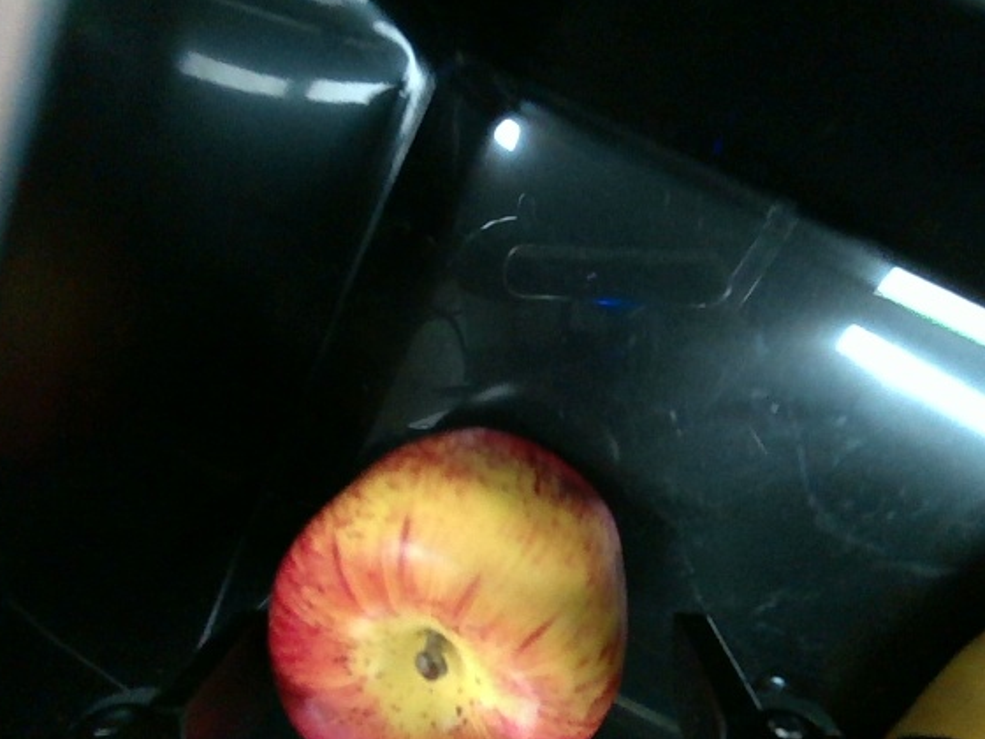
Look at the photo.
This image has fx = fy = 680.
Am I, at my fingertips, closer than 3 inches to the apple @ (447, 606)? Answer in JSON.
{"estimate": true}
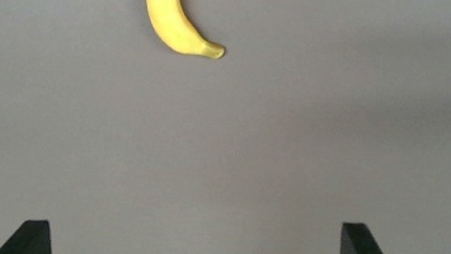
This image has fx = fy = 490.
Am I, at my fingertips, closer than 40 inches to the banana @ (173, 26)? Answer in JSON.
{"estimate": true}
